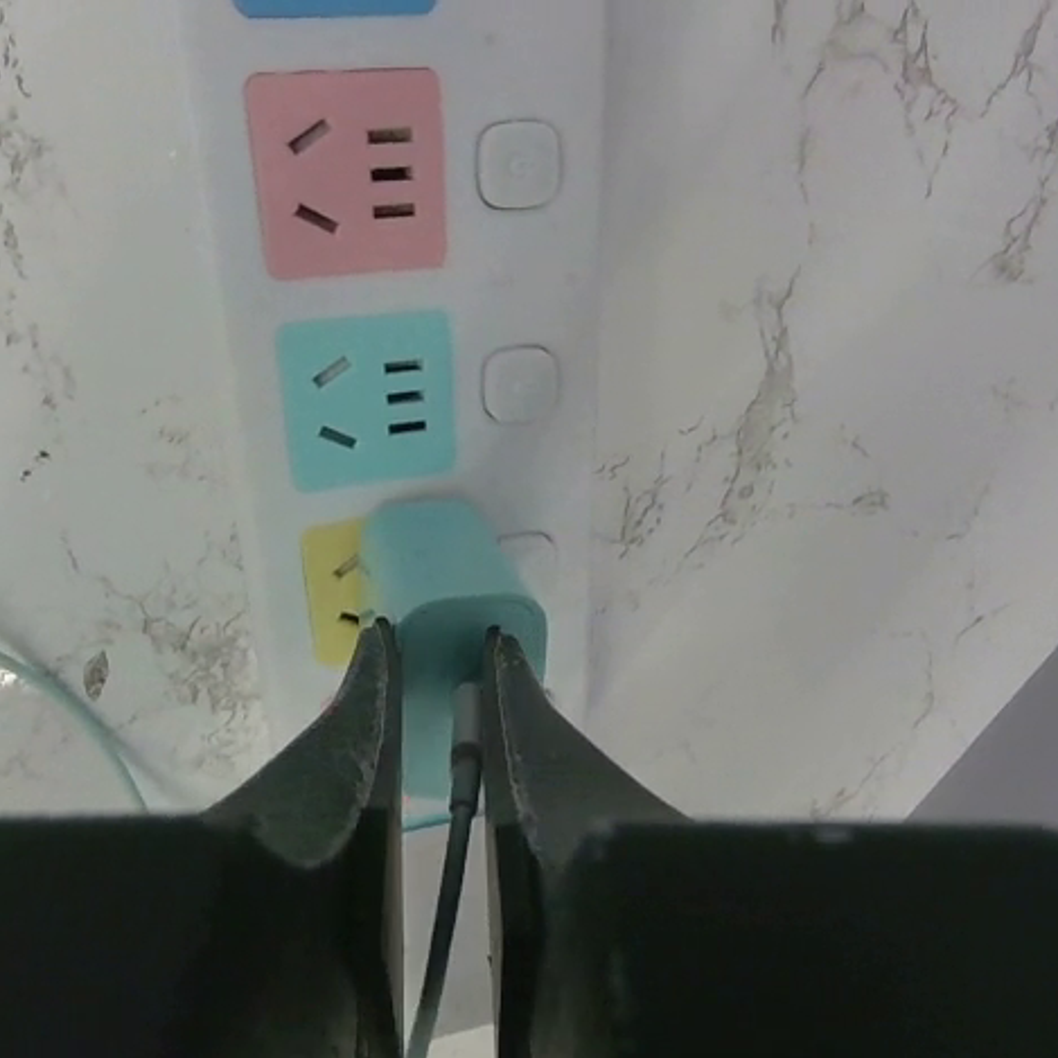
(1) How long would a straight line from the pink outlet square at (346, 145) to the teal outlet square at (366, 382) be? Measure in millimeters. Just the number.
Solution: 50
(2) What is the depth value of the power strip at (402, 140)? Measure in millimeters. Just the number.
Solution: 182
(3) Depth to the teal outlet square at (366, 382), please. Measure in millimeters. Just the number.
Solution: 201
(4) For the pink outlet square at (346, 145), is its width over 66mm?
Solution: No.
